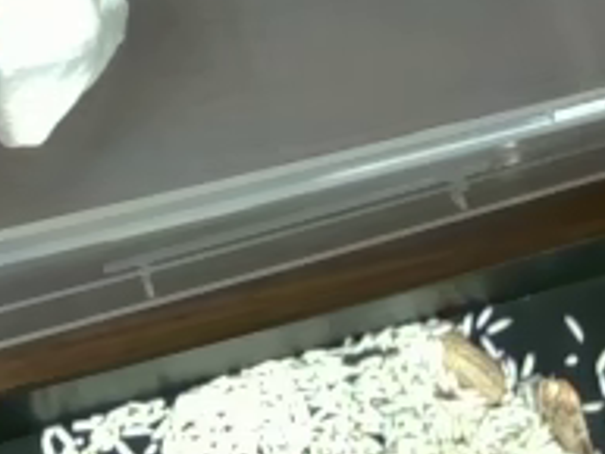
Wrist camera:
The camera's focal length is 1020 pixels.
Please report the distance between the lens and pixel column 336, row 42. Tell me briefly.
Looks like 0.270 m.
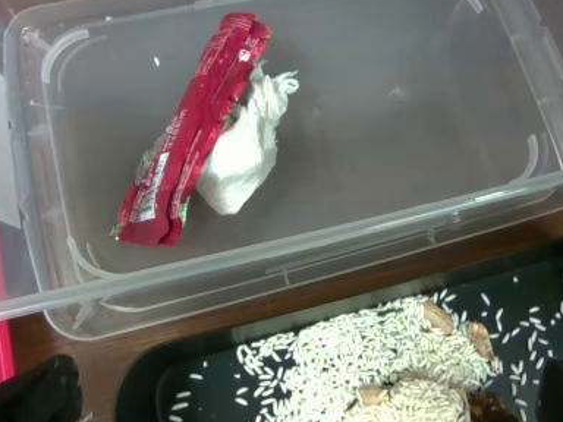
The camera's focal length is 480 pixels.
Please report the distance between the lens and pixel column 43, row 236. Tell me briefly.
Looks like 0.245 m.
